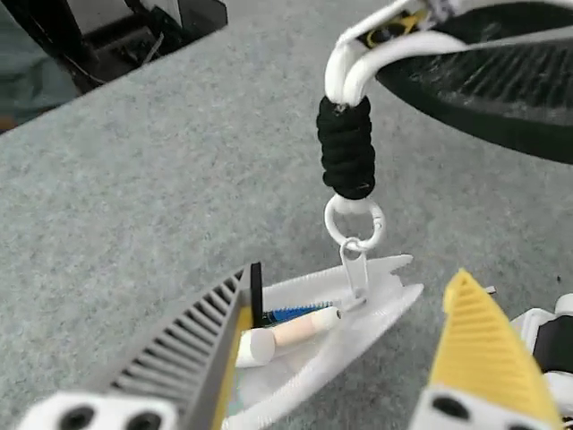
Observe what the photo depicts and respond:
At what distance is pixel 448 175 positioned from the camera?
42.1cm

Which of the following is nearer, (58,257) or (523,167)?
(58,257)

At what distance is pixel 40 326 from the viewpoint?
0.347 metres

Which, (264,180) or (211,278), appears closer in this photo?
(211,278)

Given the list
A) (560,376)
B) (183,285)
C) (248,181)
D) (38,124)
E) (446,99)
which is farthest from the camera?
(38,124)

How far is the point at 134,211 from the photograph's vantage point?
0.404 m

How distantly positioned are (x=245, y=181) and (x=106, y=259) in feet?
0.500

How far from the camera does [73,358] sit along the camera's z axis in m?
0.333

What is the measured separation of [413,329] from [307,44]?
0.374m

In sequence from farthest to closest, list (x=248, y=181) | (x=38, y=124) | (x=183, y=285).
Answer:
(x=38, y=124) → (x=248, y=181) → (x=183, y=285)

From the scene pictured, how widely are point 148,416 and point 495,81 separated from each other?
120mm

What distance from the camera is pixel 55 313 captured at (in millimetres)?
353

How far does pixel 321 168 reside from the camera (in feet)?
1.403

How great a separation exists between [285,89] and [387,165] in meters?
0.157

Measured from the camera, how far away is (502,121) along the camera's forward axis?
0.367ft

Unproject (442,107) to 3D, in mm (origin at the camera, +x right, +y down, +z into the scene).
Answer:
(50, -31, 123)

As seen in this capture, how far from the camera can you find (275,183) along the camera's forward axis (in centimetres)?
41.9

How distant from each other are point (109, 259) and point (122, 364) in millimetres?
316

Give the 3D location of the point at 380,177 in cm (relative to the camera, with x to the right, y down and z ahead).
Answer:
(10.7, -3.4, 42.0)

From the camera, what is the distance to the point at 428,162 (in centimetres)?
43.0

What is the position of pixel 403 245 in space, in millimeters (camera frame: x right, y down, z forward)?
(118, 33, 381)

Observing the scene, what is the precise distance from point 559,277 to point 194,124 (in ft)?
1.282

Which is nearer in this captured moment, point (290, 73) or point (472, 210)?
point (472, 210)
